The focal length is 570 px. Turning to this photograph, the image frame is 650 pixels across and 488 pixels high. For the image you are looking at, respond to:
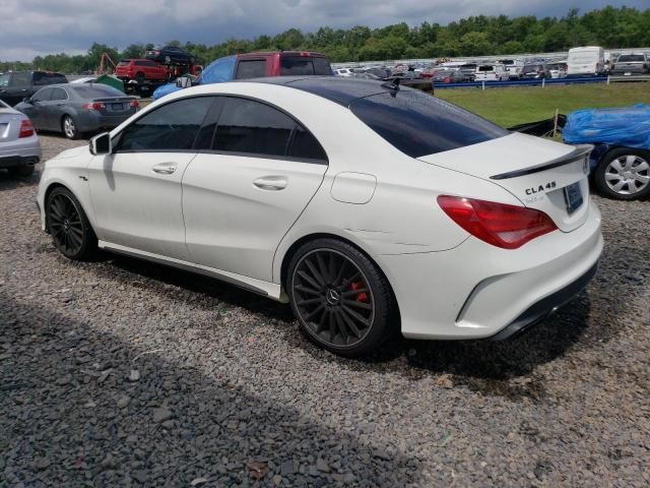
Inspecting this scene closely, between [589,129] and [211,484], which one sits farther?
[589,129]

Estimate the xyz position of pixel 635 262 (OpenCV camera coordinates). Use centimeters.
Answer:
(263, 16, 480)

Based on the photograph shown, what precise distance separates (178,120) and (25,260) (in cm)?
226

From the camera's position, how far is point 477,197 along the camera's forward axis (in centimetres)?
277

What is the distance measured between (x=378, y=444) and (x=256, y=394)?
755 millimetres

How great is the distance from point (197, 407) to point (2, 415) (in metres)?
1.00

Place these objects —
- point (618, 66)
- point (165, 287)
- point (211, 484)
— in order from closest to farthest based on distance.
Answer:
point (211, 484) → point (165, 287) → point (618, 66)

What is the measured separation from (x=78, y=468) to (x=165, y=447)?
0.38m

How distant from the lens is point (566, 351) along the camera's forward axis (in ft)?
11.2

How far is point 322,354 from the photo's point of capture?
3.49 meters

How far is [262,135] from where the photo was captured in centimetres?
363

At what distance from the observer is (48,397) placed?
3074 millimetres

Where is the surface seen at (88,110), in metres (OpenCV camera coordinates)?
(-5.30, -3.00, 12.75)

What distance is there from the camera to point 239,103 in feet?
12.5

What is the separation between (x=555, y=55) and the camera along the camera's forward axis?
6725 centimetres

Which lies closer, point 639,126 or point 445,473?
point 445,473

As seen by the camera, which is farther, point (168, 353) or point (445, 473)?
point (168, 353)

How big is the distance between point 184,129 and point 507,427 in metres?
2.89

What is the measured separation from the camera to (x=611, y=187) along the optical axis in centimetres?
689

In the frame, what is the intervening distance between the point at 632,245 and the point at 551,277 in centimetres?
288

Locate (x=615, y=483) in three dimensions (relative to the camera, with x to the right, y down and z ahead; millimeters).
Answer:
(1218, 1001, 2375)

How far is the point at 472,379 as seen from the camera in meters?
3.17

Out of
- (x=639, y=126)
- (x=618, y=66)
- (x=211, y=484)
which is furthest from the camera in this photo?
(x=618, y=66)
